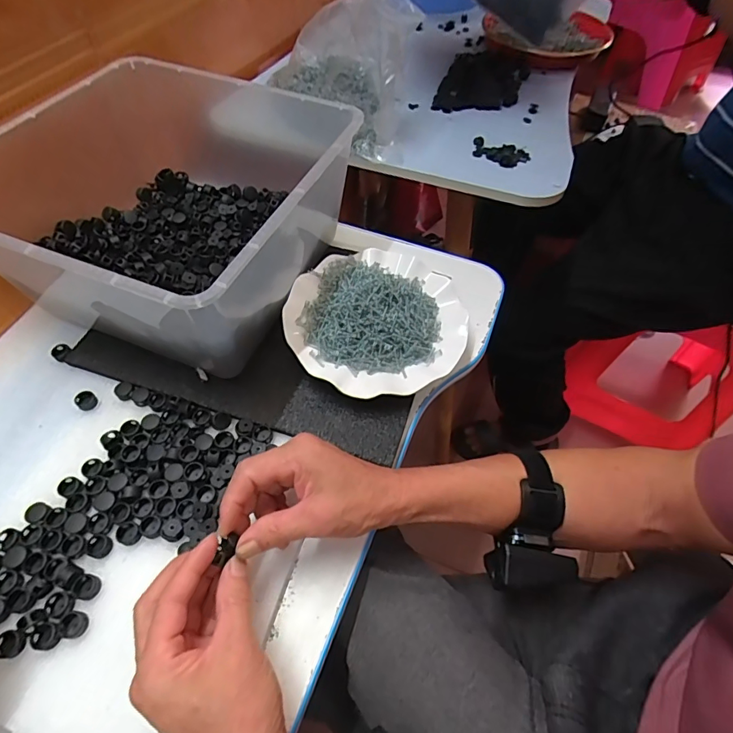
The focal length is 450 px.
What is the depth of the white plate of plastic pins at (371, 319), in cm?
45.0
